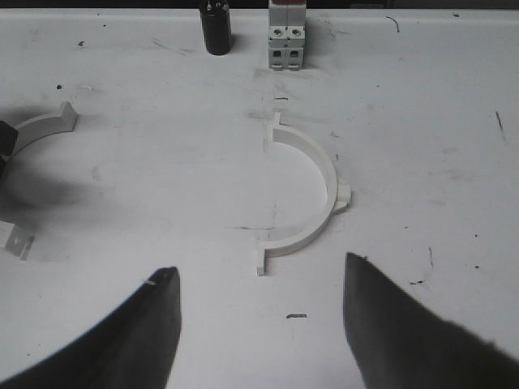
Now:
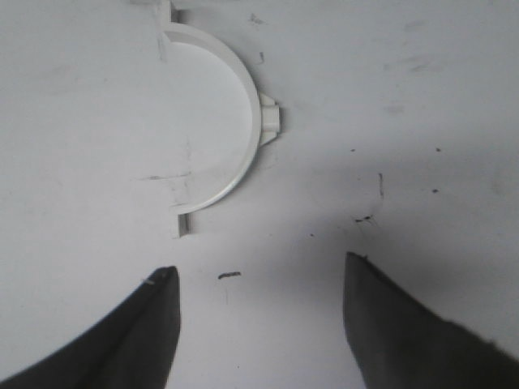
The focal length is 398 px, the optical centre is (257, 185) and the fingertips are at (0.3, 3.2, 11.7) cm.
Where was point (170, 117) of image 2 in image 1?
[264, 187]
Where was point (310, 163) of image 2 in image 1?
[372, 232]
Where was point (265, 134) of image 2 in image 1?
[338, 202]
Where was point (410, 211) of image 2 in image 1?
[457, 281]
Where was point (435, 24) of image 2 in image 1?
[466, 152]
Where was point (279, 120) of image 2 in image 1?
[350, 194]
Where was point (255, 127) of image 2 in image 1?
[330, 200]
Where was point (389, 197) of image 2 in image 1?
[438, 267]
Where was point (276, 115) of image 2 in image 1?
[348, 189]
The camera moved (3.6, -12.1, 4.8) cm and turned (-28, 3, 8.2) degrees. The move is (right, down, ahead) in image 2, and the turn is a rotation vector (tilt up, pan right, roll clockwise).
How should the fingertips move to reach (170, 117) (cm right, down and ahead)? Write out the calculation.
Match in image 1: (264, 187)
Lens distortion: small
Corrected for the turn = (264, 187) rotated by (28, -3, -8.2) degrees = (227, -23)
Parallax in y = -23 − 117 = -140 px
Pixels from centre = -23 − 185 = -208 px
Depth = (focal length × move down − pixels from centre × move ahead) ÷ parallax = (398 × (-12.1) − (-208) × 4.8) ÷ (-140) = (-4815.8 − (-998.4)) ÷ (-140) = -3817.4 ÷ (-140) = 27.3 cm
Right of the camera = (x − centre x) × depth ÷ focal length = (170 − 257) × 27.3 ÷ 398 = -6.0 cm
Down from the camera = (y − centre y) × depth ÷ focal length = (117 − 185) × 27.3 ÷ 398 = -4.7 cm
Offset = (right, down, depth) − fingertips = (-6.0, -4.7, 27.3) − (0.3, 3.2, 11.7) = (-6.3, -7.9, 15.6) cm
Would the fingertips close on that exact spot? no
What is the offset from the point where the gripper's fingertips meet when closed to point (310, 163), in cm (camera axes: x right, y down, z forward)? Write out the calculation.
Match in image 1: (372, 232)
Lens distortion: small
Corrected for the turn = (372, 232) rotated by (28, -3, -8.2) degrees = (348, 14)
Parallax in y = 14 − 163 = -149 px
Pixels from centre = 14 − 185 = -171 px
Depth = (focal length × move down − pixels from centre × move ahead) ÷ parallax = (398 × (-12.1) − (-171) × 4.8) ÷ (-149) = (-4815.8 − (-820.8)) ÷ (-149) = -3995 ÷ (-149) = 26.8 cm
Right of the camera = (x − centre x) × depth ÷ focal length = (310 − 257) × 26.8 ÷ 398 = 3.6 cm
Down from the camera = (y − centre y) × depth ÷ focal length = (163 − 185) × 26.8 ÷ 398 = -1.5 cm
Offset = (right, down, depth) − fingertips = (3.6, -1.5, 26.8) − (0.3, 3.2, 11.7) = (3.3, -4.7, 15.1) cm
Would the fingertips close on that exact spot? no
